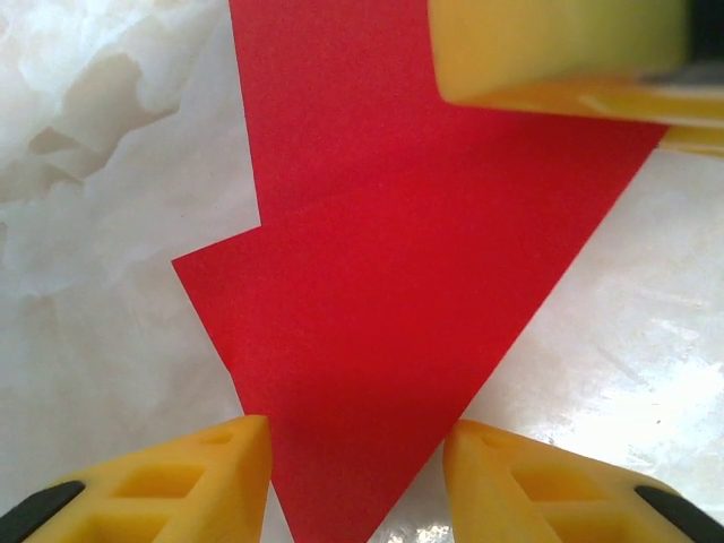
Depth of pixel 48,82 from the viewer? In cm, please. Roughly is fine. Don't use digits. thirteen centimetres
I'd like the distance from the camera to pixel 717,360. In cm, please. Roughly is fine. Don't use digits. ten centimetres
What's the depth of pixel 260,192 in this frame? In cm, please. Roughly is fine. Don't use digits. twelve centimetres
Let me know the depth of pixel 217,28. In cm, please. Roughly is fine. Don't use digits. twelve centimetres
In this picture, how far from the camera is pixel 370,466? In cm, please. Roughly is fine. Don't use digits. eleven centimetres
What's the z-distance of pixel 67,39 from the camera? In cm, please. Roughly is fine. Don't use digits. thirteen centimetres
